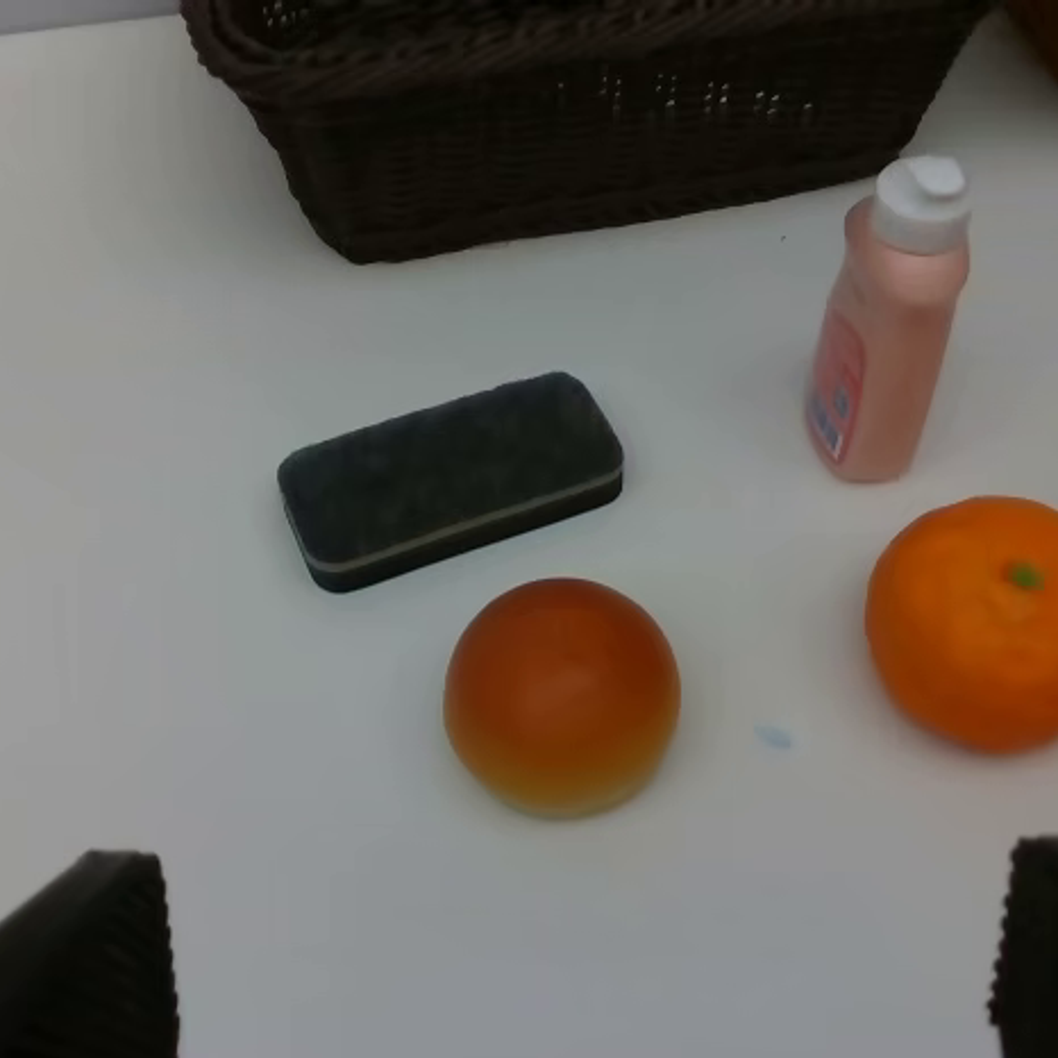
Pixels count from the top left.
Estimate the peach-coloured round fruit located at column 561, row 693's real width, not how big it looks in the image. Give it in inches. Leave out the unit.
2.4
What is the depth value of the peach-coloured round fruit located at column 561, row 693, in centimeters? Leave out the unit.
33.8
